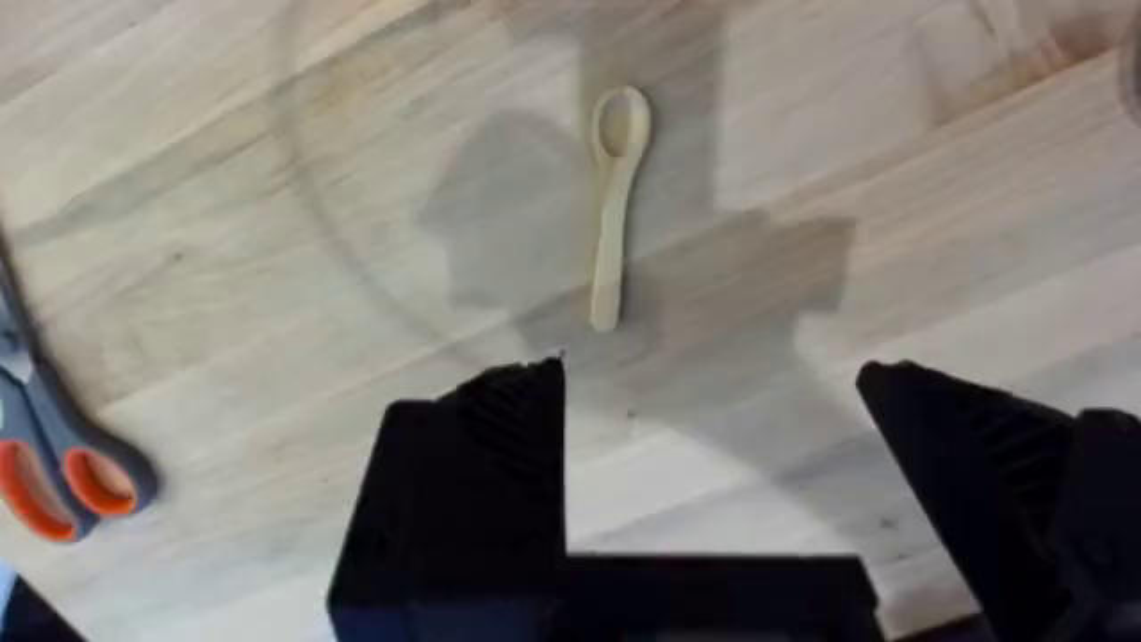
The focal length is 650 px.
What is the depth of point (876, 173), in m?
0.290
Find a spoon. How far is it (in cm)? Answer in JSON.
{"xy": [614, 197], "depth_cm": 29.3}
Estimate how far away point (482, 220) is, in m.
0.300
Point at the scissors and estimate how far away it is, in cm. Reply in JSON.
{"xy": [54, 455], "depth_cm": 33.9}
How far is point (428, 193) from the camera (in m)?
0.296
